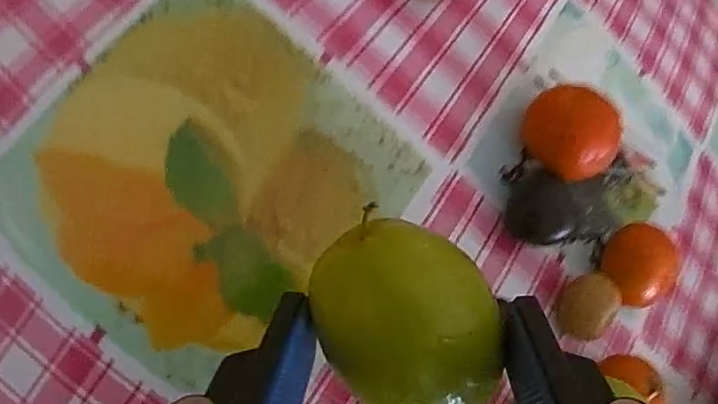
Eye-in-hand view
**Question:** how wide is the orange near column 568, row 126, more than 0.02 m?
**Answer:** yes

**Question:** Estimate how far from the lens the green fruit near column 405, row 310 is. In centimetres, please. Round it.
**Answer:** Estimated at 11 cm.

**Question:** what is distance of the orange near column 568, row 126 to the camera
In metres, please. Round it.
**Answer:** 0.20 m.

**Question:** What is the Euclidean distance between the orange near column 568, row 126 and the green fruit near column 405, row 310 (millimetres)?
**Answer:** Straight line: 117 mm.

